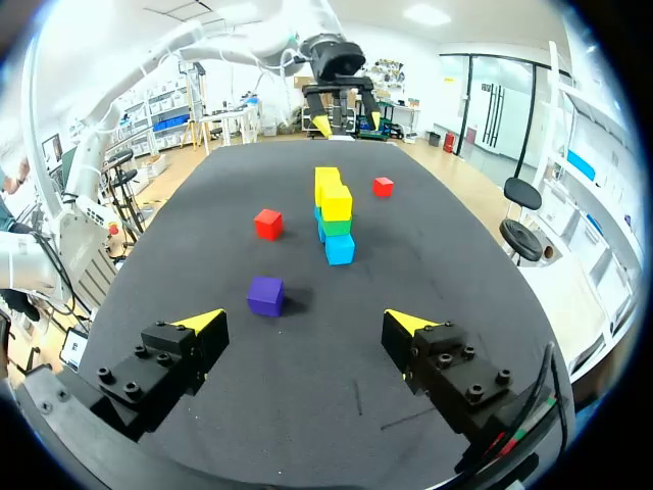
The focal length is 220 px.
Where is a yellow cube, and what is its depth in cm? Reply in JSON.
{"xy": [337, 196], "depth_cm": 22.6}
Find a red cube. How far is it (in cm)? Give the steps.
Position in the image: (268, 222)
Endpoints: (268, 209), (268, 239)
Span in pixels = 239 - 209 = 30 px
Physical span ≈ 4.3 cm
Distance from the camera = focal length · physical span / span in pixels = 220 · 4.3 / 30 = 31.5 cm
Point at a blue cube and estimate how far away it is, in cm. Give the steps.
Position in the image: (341, 245)
Endpoints: (325, 251), (354, 248)
Span in pixels = √((354 - 325)² + (251 - 248)²) = 29 px
Physical span ≈ 3.5 cm
Distance from the camera = focal length · physical span / span in pixels = 220 · 3.5 / 29 = 26.6 cm
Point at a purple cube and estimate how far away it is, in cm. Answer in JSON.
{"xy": [266, 290], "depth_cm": 20.3}
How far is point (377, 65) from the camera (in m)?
3.24
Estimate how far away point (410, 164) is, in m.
0.58
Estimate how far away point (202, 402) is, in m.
0.13
